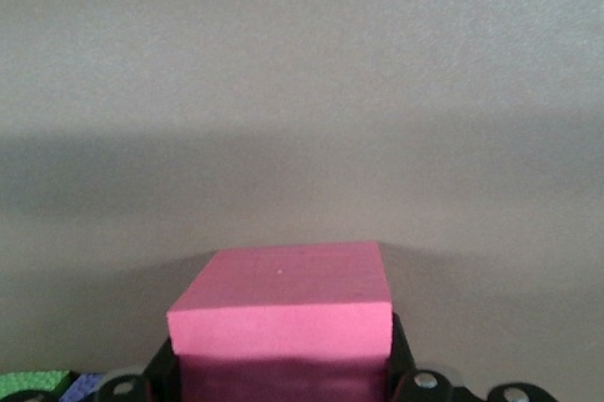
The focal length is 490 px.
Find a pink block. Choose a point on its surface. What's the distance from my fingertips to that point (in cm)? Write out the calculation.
Where the fingertips would meet: pixel (289, 332), depth ≈ 16.4 cm
Pink block: pixel (281, 328), depth ≈ 12.2 cm
Forward = object depth - fingertip depth = 12.2 - 16.4 = -4.2 cm
Right of the fingertips ≈ 0.1 cm
Down from the fingertips ≈ -1.6 cm
Total distance = sqrt(forward^2 + right^2 + down^2) = sqrt((-4.2)^2 + 0.1^2 + (-1.6)^2) = 4.5 cm
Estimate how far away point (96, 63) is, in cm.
17.5
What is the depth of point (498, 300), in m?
0.185
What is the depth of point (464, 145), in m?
0.175
